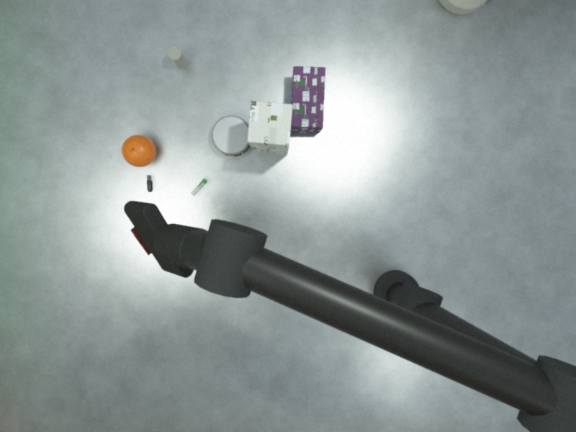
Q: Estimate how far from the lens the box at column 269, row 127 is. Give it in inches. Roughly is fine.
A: 27 inches
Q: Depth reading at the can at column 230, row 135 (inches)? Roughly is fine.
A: 33 inches
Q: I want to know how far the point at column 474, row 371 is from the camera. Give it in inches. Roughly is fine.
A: 18 inches
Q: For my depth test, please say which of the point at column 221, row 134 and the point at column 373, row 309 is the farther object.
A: the point at column 221, row 134
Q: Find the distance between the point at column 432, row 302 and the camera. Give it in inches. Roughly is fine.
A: 28 inches
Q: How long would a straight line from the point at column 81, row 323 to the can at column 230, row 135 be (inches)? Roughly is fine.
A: 21 inches
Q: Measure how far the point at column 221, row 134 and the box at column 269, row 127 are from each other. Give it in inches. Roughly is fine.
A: 8 inches
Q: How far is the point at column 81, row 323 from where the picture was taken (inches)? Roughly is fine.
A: 35 inches
